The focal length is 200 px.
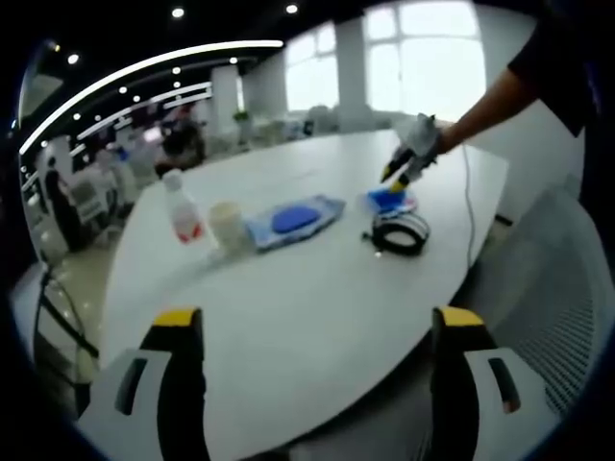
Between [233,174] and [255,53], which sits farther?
[255,53]

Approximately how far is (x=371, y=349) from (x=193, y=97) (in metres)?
6.634

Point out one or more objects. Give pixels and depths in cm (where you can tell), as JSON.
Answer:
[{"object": "cable", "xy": [401, 233]}, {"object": "tissue pack", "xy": [387, 201], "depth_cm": 45.6}]

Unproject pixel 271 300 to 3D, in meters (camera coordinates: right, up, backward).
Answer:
(-0.062, -0.108, -0.275)

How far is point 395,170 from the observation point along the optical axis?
17.09 inches

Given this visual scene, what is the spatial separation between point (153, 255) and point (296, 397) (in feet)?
1.382

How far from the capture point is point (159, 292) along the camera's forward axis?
27.4 cm

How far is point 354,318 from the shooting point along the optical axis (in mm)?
243

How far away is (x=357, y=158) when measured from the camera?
85.1 cm

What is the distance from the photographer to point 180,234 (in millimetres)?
281

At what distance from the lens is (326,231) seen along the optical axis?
40.9 cm

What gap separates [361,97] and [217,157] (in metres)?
2.244

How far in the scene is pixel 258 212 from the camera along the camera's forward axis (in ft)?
1.615

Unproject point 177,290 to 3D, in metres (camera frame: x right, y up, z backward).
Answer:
(-0.238, -0.114, -0.283)

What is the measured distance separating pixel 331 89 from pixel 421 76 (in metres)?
1.820

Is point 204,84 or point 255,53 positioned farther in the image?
point 204,84

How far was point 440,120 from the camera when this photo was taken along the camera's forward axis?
1.890 meters
